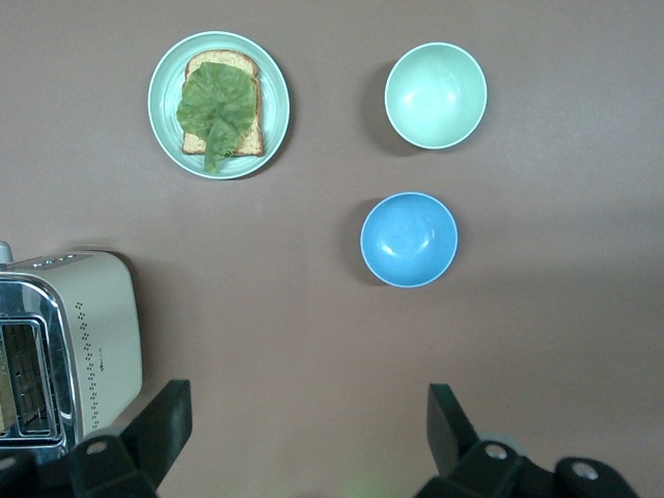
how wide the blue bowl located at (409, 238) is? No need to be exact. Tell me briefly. Maybe 135 millimeters.
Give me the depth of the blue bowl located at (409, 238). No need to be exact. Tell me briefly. About 601 millimeters from the camera.
